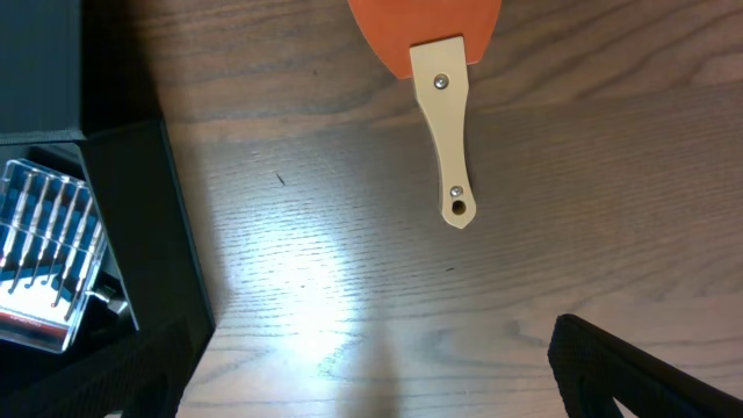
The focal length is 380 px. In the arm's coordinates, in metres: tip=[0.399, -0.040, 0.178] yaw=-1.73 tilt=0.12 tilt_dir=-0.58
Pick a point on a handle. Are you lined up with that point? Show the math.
Handle: at (437, 57)
Spot straight below the gripper: (357, 172)
Gap right in the picture ≈ 0.049 m
Gap up in the picture ≈ 0.078 m
Picture right, in the arm's axes = (cos(yaw), sin(yaw)) = (cos(-1.73), sin(-1.73)) = (-0.159, -0.987)
Picture up, in the arm's axes = (-sin(yaw), cos(yaw)) = (0.987, -0.159)
Move = gap right * picture right + gap up * picture up = 0.049 * (-0.159, -0.987) + 0.078 * (0.987, -0.159) = (0.069, -0.061) m
Goal = tip + move = (0.399, -0.040) + (0.069, -0.061) = (0.468, -0.101) m
Length of the move = sqrt(0.069^2 + (-0.061)^2) = 0.092 m
Lined up (within 0.02 m)? 0.092 >= 0.02, so no
